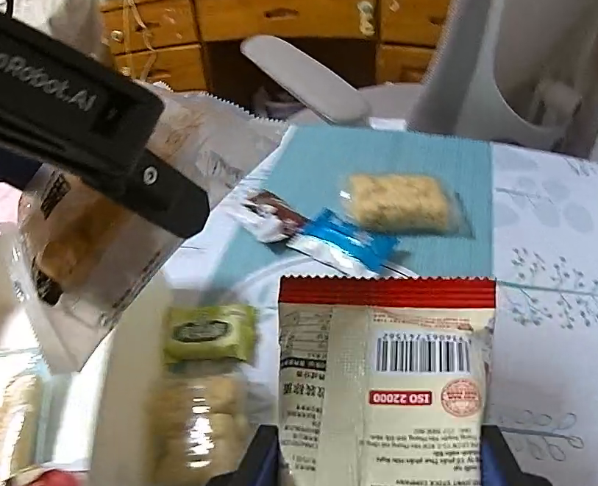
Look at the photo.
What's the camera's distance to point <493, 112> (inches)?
approximately 20.7 in
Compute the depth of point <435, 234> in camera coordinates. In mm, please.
approximately 387 mm
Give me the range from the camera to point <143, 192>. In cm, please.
approximately 13.5 cm
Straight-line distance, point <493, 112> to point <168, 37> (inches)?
approximately 39.8 in
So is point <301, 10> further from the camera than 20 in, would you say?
yes
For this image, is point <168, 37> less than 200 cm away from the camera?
yes
